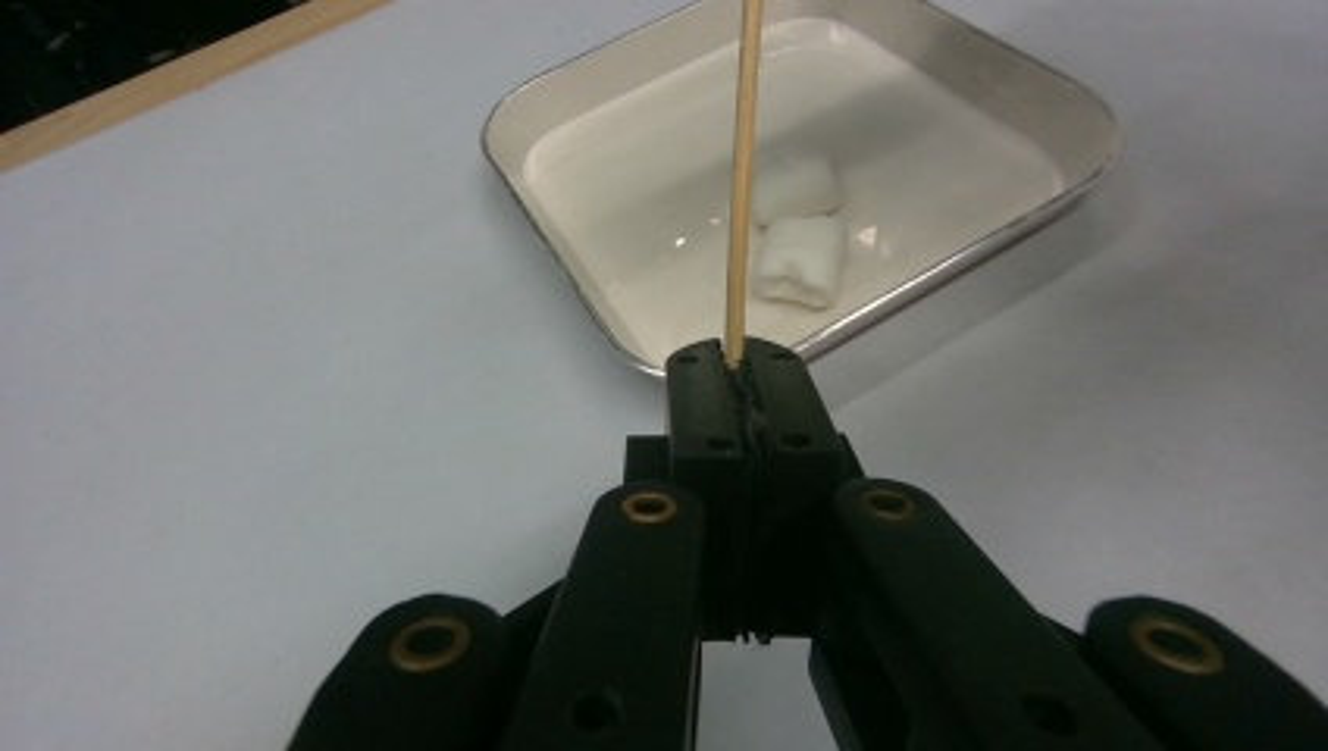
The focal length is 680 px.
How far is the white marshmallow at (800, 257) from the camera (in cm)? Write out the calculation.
Real size ≈ 2.3 cm
Endpoints: (792, 299), (809, 216)
Size in pixels = √((809 − 792)² + (299 − 216)²) = 85 px
Distance from the camera = focal length × real size ÷ size in pixels = 680 × 2.3 ÷ 85 = 18.4 cm
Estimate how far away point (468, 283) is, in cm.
21.7
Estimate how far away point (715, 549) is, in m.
0.078
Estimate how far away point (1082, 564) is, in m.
0.139
